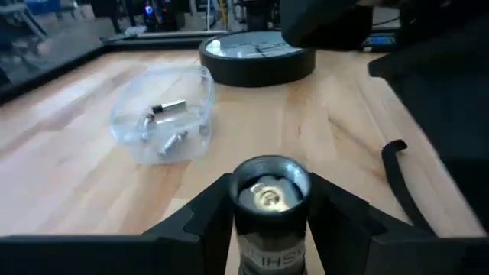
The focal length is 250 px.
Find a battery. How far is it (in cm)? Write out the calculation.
Location: (270, 182)
Edges: (234, 215), (306, 215)
Size in pixels = 306 − 234 = 72 px
Real size ≈ 2.4 cm
Distance from the camera = focal length × real size ÷ size in pixels = 250 × 2.4 ÷ 72 = 8.3 cm
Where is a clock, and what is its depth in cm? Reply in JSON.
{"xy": [238, 65], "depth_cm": 34.2}
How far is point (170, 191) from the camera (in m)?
0.206
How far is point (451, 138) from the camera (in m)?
0.083
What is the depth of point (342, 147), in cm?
23.8
